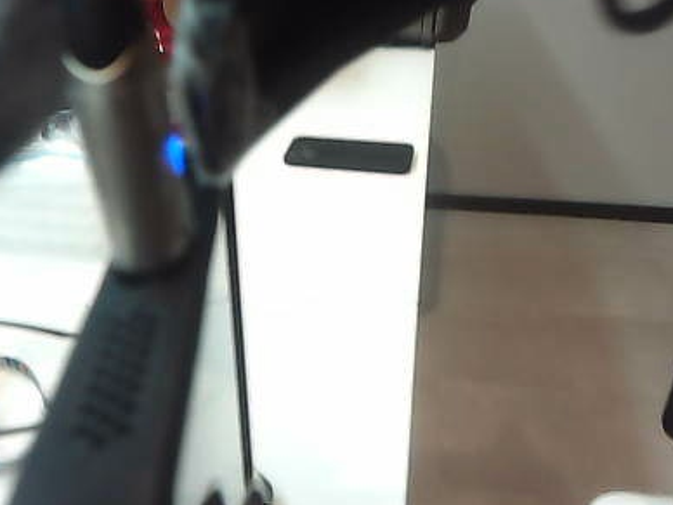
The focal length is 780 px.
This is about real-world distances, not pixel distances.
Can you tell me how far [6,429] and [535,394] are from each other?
4.332 feet

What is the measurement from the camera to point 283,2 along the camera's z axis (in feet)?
0.32

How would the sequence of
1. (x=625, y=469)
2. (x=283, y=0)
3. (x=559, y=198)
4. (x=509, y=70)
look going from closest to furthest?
(x=283, y=0) → (x=625, y=469) → (x=509, y=70) → (x=559, y=198)

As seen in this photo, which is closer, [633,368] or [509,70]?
[633,368]

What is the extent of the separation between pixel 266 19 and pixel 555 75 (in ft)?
7.19

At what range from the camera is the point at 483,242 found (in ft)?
7.39

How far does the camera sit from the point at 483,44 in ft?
7.01

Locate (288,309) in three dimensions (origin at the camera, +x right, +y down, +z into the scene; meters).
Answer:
(-0.044, 0.053, 0.734)

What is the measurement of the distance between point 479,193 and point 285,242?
161.1 centimetres

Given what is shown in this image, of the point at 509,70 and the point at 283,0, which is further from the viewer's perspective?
the point at 509,70

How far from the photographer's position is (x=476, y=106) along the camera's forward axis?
2230mm

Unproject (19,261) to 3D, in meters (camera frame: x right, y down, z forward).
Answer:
(-0.328, 0.009, 0.798)

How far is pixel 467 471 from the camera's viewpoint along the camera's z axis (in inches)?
60.46

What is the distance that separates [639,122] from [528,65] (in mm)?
338

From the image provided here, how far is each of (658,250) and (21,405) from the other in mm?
1968

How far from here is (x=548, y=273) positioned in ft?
6.94

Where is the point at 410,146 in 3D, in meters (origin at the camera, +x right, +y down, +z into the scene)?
(0.096, -0.138, 1.027)

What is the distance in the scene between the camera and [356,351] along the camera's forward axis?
26.94 inches

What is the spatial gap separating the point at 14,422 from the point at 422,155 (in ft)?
2.03

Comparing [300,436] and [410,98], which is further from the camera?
[410,98]

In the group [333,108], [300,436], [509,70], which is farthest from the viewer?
[509,70]

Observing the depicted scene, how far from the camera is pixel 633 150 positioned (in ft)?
7.33

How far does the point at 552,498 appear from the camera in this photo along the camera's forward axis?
4.881 ft
